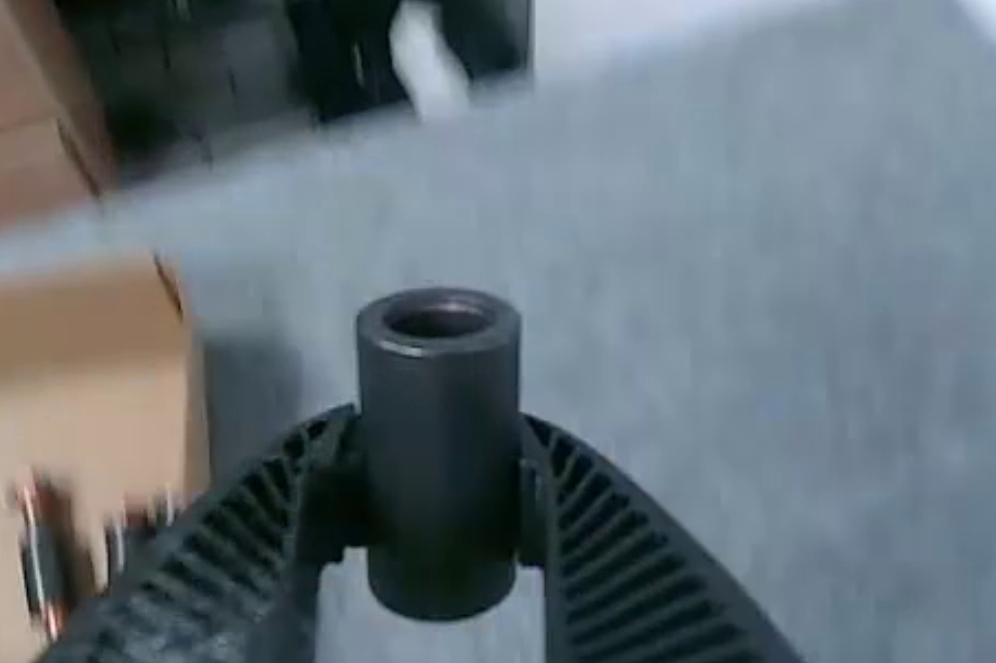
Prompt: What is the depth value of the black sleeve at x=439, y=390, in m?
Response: 0.117 metres

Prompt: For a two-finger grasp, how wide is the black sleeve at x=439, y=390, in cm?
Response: 1.9 centimetres

